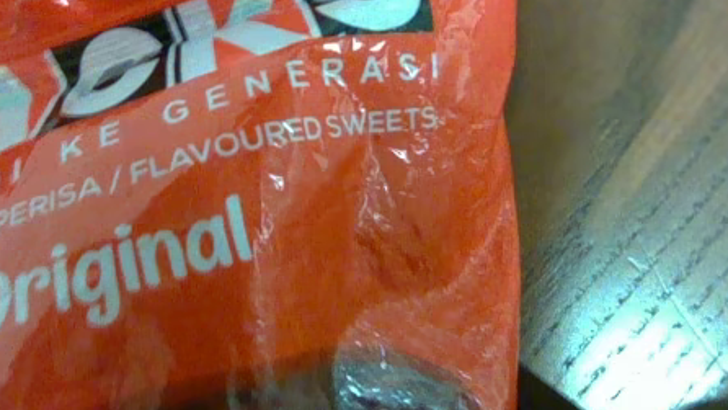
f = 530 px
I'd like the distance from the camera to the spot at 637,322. roughly 96 mm
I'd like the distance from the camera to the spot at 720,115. roughly 88 mm
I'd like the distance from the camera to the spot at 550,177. roughly 94 mm
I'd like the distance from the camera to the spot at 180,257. roughly 60 mm
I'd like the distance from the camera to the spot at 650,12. roughly 87 mm
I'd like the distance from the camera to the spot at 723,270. roughly 92 mm
